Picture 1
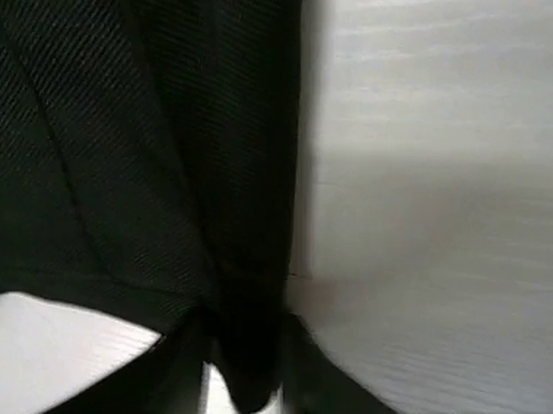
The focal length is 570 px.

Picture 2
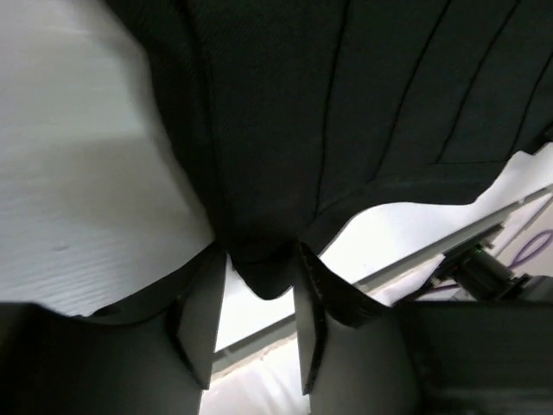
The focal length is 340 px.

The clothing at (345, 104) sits 4.9 inches from the camera.
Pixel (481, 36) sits 5.7 inches from the camera.
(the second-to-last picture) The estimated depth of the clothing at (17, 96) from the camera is 5.2 inches.
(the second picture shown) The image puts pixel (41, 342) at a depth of 1.5 inches.
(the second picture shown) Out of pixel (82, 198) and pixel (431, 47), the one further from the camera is pixel (431, 47).
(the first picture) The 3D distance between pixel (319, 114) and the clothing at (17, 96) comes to 2.7 inches.
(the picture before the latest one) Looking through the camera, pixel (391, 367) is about 5.6 inches away.
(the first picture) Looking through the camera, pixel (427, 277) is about 4.9 inches away.
